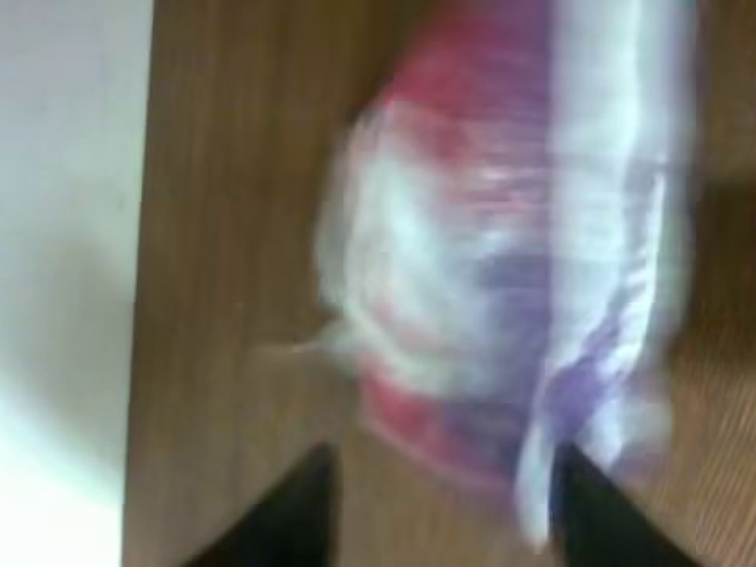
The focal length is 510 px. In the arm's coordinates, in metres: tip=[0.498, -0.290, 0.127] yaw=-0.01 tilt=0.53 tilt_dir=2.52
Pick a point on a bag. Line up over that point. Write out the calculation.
Bag: pixel (507, 270)
Where the gripper would land: (577, 328)
Error right in the image ≈ -0.030 m
Error up in the image ≈ 0.023 m
Image right, in the arm's axes = (cos(yaw), sin(yaw)) = (cos(-0.01), sin(-0.01)) = (1.000, -0.010)
Image up, in the arm's axes = (-sin(yaw), cos(yaw)) = (0.010, 1.000)
Move = error right · image right + error up · image up = -0.030 · (1.000, -0.010) + 0.023 · (0.010, 1.000) = (-0.030, 0.023) m
New position = tip + move = (0.498, -0.290) + (-0.030, 0.023) = (0.468, -0.267) m
Distance to move = √((-0.030)² + 0.023²) = 0.038 m
Lined up to begin with (within 0.02 m)? 0.038 ≥ 0.02, so no
